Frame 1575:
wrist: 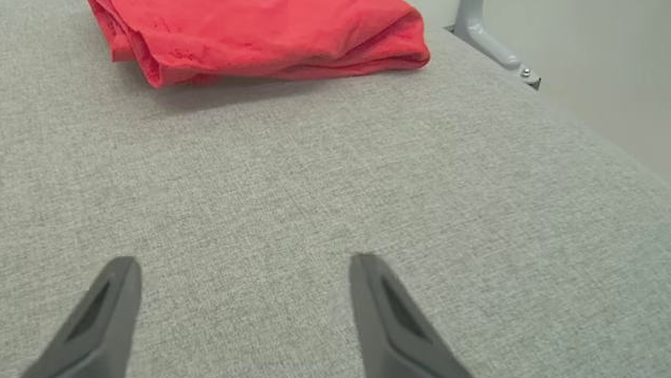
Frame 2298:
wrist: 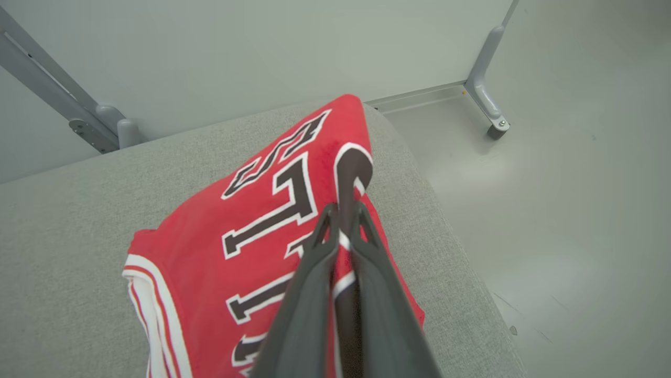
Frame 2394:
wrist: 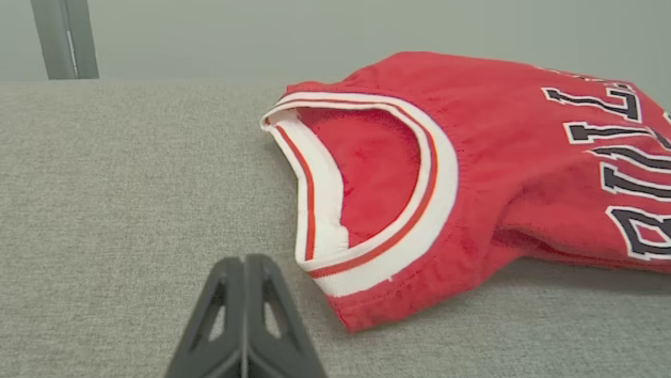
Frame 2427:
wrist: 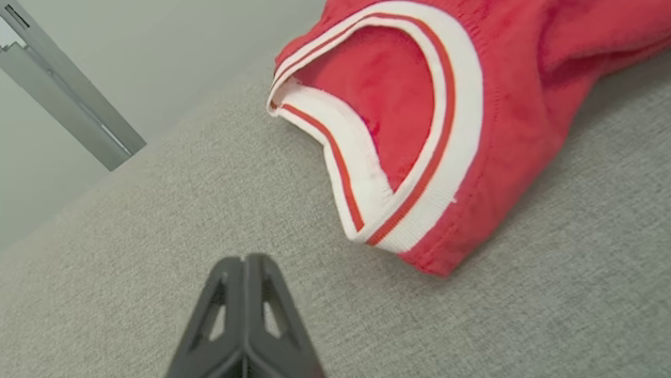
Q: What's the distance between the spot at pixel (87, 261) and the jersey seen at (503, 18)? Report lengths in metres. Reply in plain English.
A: Going straight from the spot at pixel (87, 261) to the jersey seen at (503, 18) covers 0.271 meters.
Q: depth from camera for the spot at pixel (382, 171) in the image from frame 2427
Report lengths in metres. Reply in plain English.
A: The camera's distance to the spot at pixel (382, 171) in the image from frame 2427 comes out to 0.226 meters.
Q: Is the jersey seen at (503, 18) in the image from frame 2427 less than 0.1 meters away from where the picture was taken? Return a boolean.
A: False
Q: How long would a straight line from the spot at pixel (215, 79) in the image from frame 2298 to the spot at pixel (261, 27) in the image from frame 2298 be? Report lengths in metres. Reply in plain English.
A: distance from the spot at pixel (215, 79) in the image from frame 2298 to the spot at pixel (261, 27) in the image from frame 2298 is roughly 0.137 meters
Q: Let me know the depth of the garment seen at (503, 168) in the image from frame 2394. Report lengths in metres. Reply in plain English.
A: The camera is separated from the garment seen at (503, 168) in the image from frame 2394 by 0.270 meters.
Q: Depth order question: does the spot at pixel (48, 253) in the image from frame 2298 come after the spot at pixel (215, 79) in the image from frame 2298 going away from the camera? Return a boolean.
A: False
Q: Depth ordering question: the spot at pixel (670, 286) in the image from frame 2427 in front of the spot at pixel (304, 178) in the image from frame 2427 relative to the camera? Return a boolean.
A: True
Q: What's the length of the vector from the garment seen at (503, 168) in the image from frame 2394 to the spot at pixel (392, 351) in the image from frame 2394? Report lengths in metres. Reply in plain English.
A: The straight-line distance between the garment seen at (503, 168) in the image from frame 2394 and the spot at pixel (392, 351) in the image from frame 2394 is 0.107 meters.
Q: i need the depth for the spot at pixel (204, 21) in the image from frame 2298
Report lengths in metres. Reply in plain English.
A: In camera coordinates, the spot at pixel (204, 21) in the image from frame 2298 has a depth of 0.413 meters.
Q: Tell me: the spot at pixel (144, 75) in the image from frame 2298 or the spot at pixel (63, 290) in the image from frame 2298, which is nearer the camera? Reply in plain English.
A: Between the spot at pixel (144, 75) in the image from frame 2298 and the spot at pixel (63, 290) in the image from frame 2298, the one that comes first in depth is the spot at pixel (63, 290) in the image from frame 2298.
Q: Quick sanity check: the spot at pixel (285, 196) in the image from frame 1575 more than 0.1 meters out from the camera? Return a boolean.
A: True
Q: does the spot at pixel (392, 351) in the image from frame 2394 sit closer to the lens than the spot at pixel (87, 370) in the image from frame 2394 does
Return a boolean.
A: False
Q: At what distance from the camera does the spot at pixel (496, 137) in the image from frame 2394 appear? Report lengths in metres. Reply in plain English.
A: The z-distance from the camera to the spot at pixel (496, 137) in the image from frame 2394 is 0.278 meters.
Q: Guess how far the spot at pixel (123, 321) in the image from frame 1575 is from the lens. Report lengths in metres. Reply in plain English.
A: Looking through the camera, the spot at pixel (123, 321) in the image from frame 1575 is about 0.088 meters away.
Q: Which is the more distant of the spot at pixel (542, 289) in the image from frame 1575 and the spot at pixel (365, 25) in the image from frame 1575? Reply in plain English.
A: Comparing the spot at pixel (542, 289) in the image from frame 1575 with the spot at pixel (365, 25) in the image from frame 1575, the object at greater depth is the spot at pixel (365, 25) in the image from frame 1575.
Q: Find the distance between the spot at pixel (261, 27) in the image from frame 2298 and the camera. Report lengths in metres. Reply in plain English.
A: The spot at pixel (261, 27) in the image from frame 2298 has a depth from the camera of 0.452 meters.
